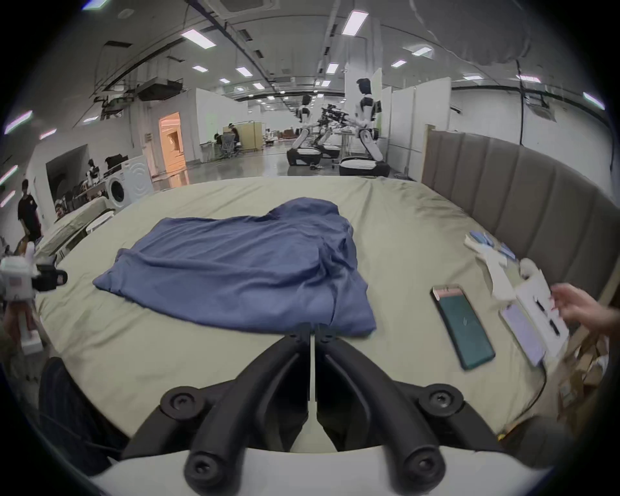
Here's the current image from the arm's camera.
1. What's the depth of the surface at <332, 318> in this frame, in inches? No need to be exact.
approximately 9 inches
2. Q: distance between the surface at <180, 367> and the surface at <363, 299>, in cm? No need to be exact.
approximately 28 centimetres
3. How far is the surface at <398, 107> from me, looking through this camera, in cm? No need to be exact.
approximately 276 centimetres
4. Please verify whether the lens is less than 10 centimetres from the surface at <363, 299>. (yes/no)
no
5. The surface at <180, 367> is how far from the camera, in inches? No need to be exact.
approximately 7 inches
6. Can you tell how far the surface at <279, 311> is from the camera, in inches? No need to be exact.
approximately 10 inches
